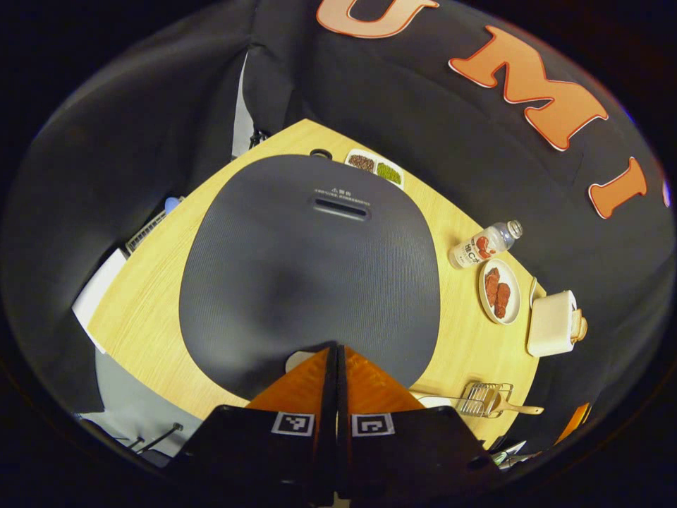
Q1. in the picture how much farther away the point at (423,103) is than the point at (300,238)
(Unit: centimeters) Reply in plain English.
A1. The point at (423,103) sits 22.1 cm further back.

Q2. distance from the rice cooker at (307,261) to the point at (194,113)? (Unit: centimeters) Reply in plain English.
A2. The distance is about 92.7 cm.

Q3. Tell me the distance from the viewpoint to the rice cooker at (307,261). (Unit: centimeters) Reply in plain English.
A3. I'd estimate 16.6 cm.

Q4. Any idea how far the point at (413,300) is from the point at (423,103)? (Unit: centimeters) Reply in plain English.
A4. roughly 51.6 cm

Q5. Estimate depth: the point at (413,300). (Unit: centimeters) Reply in plain English.
A5. About 18.2 cm.

